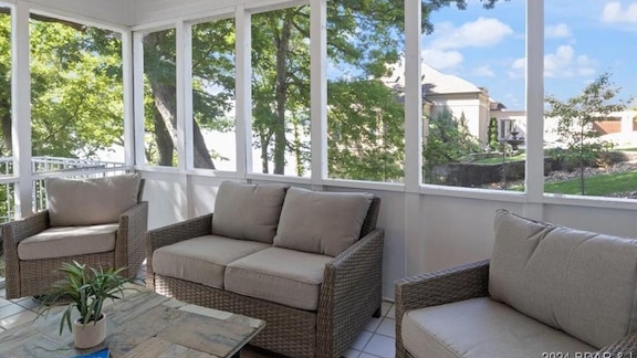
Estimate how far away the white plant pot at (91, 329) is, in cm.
150.0
